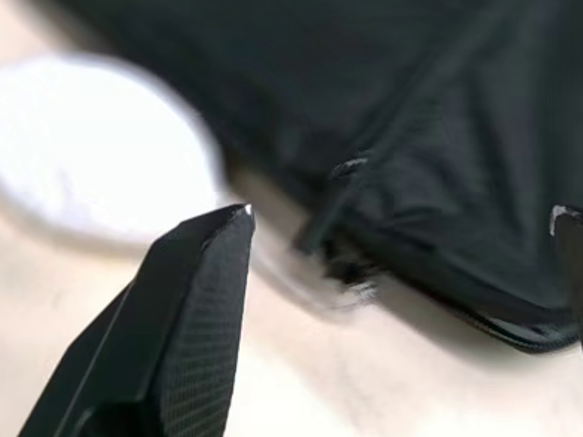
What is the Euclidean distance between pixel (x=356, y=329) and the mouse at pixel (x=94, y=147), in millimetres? ~126 millimetres
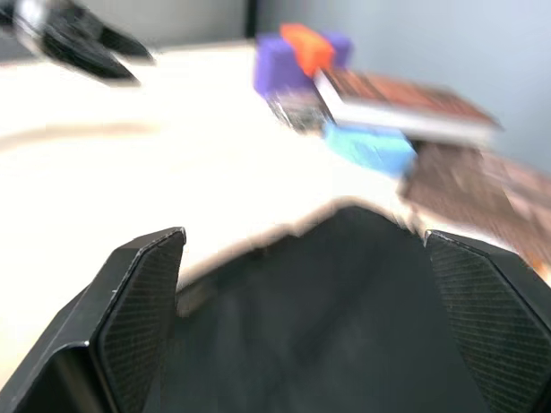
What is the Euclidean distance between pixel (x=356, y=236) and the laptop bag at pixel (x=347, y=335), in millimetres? ~113 millimetres
